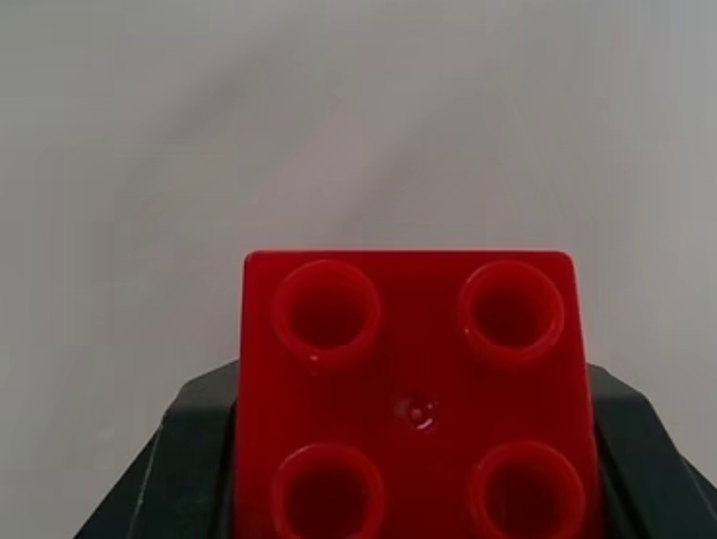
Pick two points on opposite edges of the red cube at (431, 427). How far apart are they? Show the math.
Physical span ≈ 3.2 cm
Endpoints: (237, 427), (592, 427)
Span in pixels = 592 - 237 = 355 px
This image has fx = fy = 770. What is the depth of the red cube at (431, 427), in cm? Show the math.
Depth = focal length × physical span / span in pixels = 770 × 3.2 / 355 = 6.9 cm
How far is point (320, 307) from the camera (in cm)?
7.2
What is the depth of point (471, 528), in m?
0.066
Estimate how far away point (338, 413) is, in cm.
6.9
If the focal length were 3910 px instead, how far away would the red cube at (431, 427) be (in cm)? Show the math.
Depth = focal length × physical span / span in pixels = 3910 × 3.2 / 355 = 35.2 cm
